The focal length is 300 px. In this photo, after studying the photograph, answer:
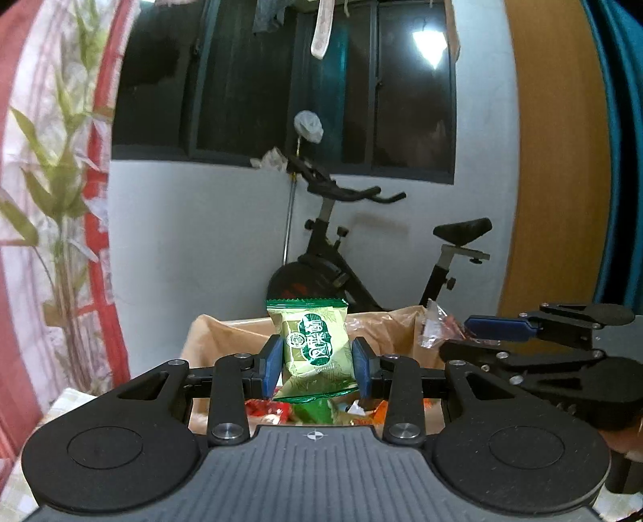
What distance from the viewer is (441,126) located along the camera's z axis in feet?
4.189

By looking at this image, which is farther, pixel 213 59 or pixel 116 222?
pixel 213 59

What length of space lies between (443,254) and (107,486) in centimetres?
117.3

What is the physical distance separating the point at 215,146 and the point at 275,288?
2.599ft

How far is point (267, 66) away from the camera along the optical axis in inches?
59.79

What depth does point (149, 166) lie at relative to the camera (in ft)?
3.119

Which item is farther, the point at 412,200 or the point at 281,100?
the point at 281,100

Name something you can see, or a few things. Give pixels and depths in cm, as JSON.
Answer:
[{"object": "green snack packet", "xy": [311, 345], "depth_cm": 13.9}, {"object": "brown paper-lined box", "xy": [225, 341], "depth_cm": 32.8}, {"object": "exercise bike", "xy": [310, 276], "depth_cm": 138.6}]

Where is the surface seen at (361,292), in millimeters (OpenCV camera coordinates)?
(194, 91, 1295)

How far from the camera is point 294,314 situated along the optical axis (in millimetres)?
147

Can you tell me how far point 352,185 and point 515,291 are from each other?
1043 mm

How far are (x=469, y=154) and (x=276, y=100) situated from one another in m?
1.170

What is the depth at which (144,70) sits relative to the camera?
3.106ft

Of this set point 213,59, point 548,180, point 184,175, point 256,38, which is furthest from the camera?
point 256,38

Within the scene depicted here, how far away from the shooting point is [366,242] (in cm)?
152.6

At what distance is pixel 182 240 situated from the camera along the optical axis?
115.3cm

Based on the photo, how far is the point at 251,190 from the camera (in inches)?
57.22

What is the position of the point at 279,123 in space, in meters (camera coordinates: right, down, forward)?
(-0.228, -0.904, 1.682)
